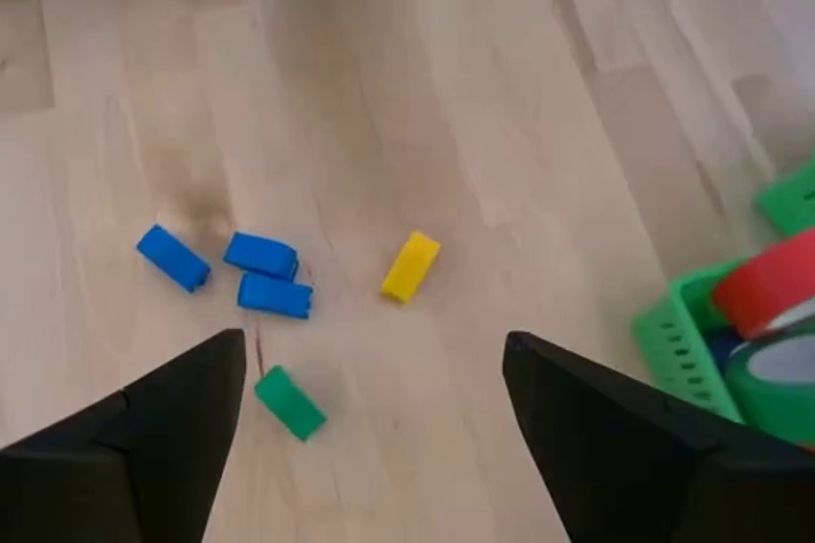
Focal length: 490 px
Prompt: distance left right from fingers to the green basket near (670, 326)? Tell me briefly.
Response: Approximately 15.9 cm right.

Prompt: From the fingertips, how far forward (along the gripper axis) is the green basket near (670, 326)? Answer in a sentence.
Response: The green basket near (670, 326) is 12.5 cm ahead.

